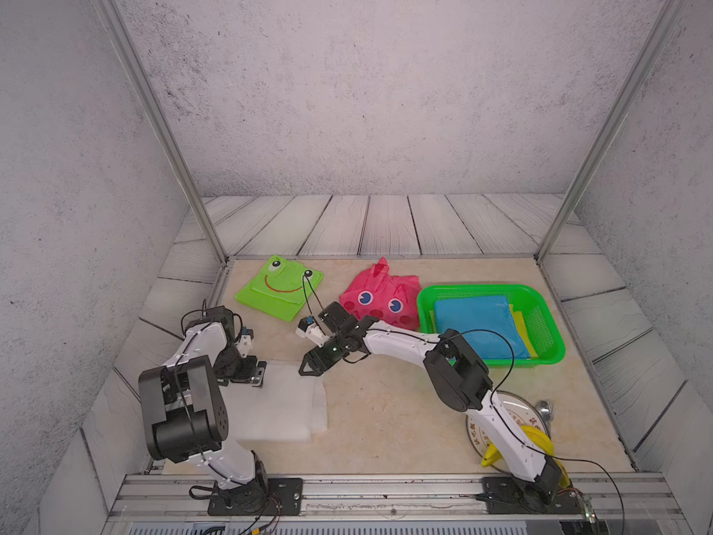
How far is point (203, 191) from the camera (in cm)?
106.1
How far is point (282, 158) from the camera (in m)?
0.987
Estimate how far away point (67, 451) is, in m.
0.620
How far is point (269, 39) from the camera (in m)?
0.768
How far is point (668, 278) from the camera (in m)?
0.748
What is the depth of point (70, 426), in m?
0.626
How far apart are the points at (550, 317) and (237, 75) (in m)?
1.039
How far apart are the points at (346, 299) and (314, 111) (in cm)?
55.0
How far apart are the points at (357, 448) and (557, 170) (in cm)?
96.7
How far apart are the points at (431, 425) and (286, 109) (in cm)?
89.7
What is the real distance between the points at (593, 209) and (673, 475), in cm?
68.6
